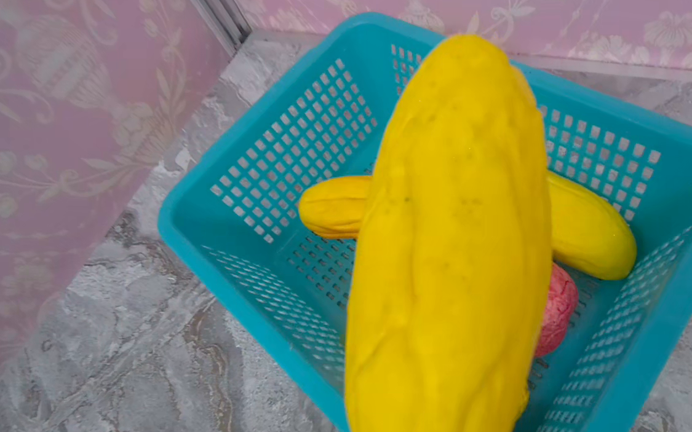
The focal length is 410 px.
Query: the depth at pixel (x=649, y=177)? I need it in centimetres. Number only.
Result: 25.8
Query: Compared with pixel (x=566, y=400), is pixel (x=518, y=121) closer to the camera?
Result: yes
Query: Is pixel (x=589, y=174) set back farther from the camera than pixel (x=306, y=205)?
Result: no
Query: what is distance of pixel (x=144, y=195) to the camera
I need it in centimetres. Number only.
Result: 56.5
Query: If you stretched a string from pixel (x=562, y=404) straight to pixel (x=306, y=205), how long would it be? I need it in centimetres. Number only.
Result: 25.8
